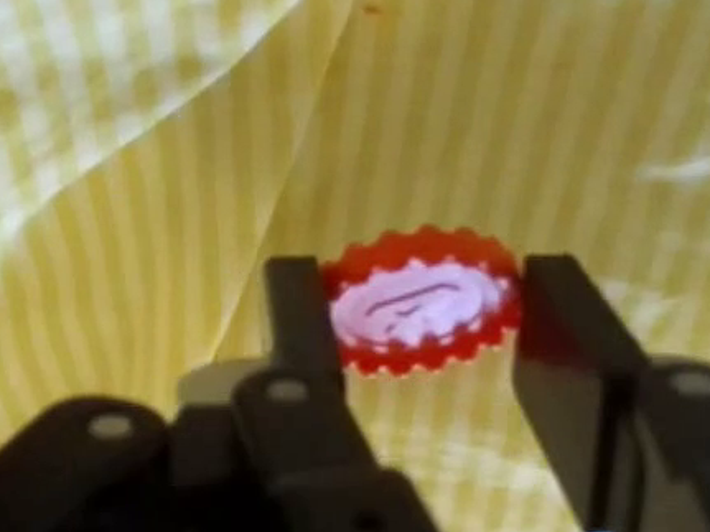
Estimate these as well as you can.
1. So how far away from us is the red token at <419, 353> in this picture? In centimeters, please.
17.1
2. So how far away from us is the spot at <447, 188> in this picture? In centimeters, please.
23.2
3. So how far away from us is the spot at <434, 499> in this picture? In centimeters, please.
28.6
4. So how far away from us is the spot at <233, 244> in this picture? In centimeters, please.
24.1
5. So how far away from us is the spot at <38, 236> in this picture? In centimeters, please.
24.6
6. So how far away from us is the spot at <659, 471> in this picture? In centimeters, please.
12.0
